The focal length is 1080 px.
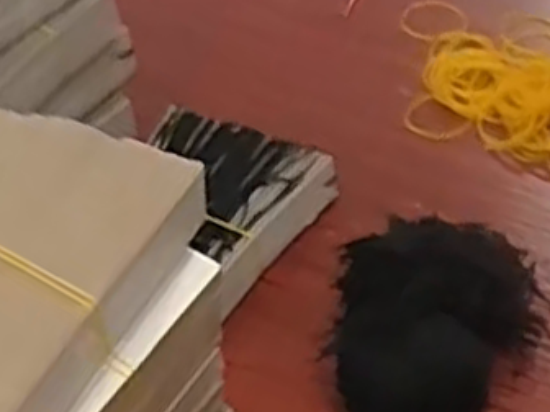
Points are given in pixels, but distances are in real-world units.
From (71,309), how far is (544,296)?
31.3 cm

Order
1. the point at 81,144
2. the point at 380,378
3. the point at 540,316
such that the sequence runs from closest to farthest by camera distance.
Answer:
1. the point at 81,144
2. the point at 380,378
3. the point at 540,316

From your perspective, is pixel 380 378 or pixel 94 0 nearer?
pixel 380 378

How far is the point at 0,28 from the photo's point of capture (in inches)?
21.89

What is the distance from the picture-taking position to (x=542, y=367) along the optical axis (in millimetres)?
555

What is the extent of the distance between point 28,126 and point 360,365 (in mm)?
209

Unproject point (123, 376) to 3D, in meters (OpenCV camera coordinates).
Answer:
(-0.051, 0.059, 0.379)

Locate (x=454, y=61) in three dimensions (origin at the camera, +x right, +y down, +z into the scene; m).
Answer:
(0.121, -0.098, 0.724)

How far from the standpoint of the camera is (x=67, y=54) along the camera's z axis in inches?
23.12

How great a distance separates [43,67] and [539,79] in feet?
1.019

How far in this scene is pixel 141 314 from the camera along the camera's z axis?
1.295 feet

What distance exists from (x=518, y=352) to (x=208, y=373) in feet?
0.634

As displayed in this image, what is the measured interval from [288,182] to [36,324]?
0.297 m

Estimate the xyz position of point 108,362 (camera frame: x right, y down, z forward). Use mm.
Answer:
(-57, 54, 382)

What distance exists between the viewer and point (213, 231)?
0.595 metres

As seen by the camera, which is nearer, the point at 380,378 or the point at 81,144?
the point at 81,144

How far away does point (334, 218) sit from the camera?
651mm

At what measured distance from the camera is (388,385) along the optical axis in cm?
52.4

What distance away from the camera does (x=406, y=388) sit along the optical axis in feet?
1.723

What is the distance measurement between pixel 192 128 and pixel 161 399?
0.925ft

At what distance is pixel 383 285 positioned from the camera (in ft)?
1.779

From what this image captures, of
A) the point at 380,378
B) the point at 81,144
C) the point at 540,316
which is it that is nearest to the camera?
the point at 81,144
